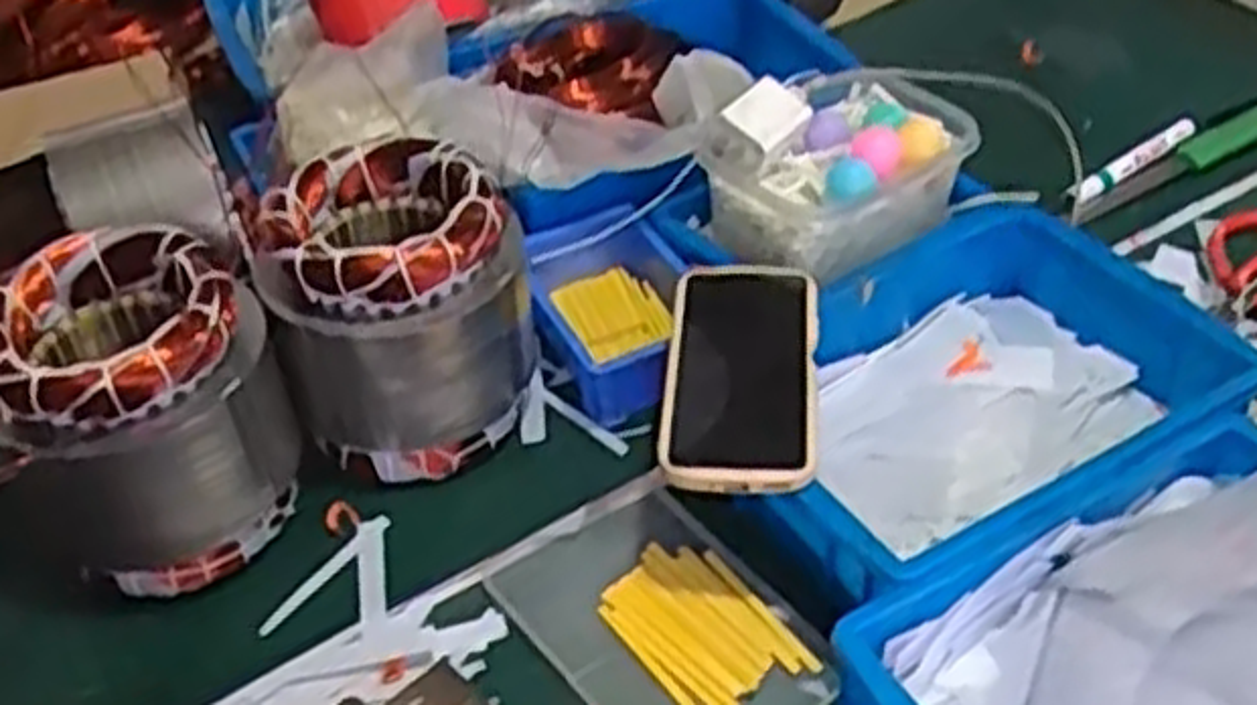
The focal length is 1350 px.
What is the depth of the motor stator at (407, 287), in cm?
80.7
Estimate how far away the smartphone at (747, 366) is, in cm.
74.5
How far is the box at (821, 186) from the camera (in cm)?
87.0
